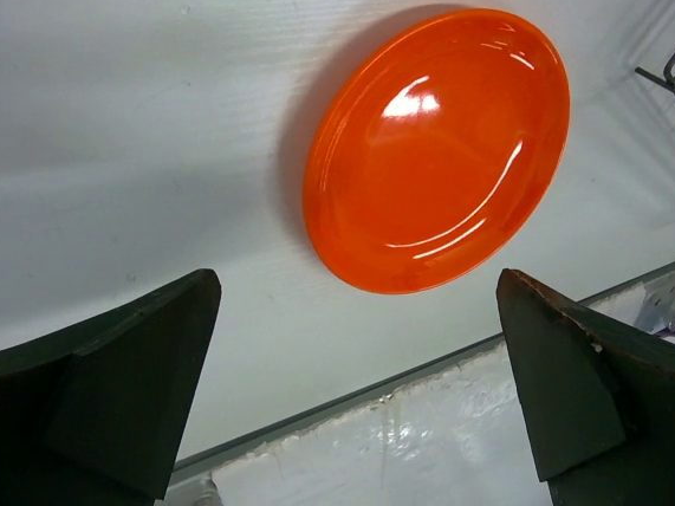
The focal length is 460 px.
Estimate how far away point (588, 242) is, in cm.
35.4
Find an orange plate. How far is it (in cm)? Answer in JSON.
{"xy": [439, 142], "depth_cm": 22.6}
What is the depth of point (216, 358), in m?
0.25
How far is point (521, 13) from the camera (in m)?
0.21
